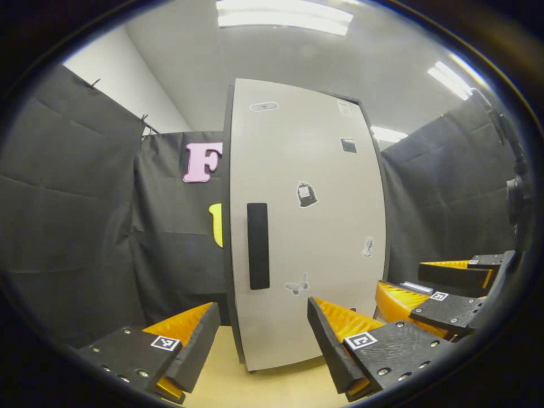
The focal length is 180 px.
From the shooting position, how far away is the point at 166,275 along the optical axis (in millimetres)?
880

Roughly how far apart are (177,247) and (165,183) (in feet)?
1.614

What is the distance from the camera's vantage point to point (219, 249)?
101.2cm

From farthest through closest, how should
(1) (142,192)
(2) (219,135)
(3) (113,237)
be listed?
(2) (219,135) → (1) (142,192) → (3) (113,237)

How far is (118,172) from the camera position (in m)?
0.837

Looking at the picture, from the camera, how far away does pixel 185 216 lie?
40.46 inches

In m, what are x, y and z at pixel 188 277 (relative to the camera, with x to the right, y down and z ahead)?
(-0.490, 0.500, 0.916)

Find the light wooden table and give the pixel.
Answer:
[258, 388]

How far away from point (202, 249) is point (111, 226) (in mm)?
590

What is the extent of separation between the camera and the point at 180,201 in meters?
1.050

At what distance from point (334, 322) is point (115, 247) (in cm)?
114.0

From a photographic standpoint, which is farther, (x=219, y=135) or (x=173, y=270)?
(x=219, y=135)

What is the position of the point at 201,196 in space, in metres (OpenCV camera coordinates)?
(-0.450, -0.052, 1.096)

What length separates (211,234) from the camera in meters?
1.034

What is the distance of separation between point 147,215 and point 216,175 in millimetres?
553

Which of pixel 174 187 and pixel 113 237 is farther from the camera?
pixel 174 187

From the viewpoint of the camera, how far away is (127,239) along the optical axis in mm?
842

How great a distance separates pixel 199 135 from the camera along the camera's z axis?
4.187 ft
